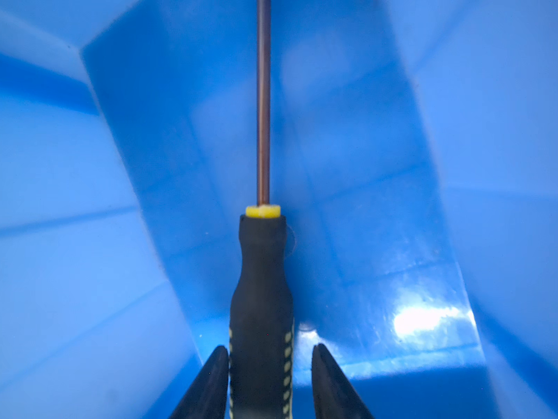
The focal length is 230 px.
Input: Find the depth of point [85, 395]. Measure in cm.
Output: 8.2
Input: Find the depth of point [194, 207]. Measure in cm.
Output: 11.1
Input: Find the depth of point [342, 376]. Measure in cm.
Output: 7.2
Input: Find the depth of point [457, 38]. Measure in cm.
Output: 6.4
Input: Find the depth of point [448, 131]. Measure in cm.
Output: 7.7
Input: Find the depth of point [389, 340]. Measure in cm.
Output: 10.5
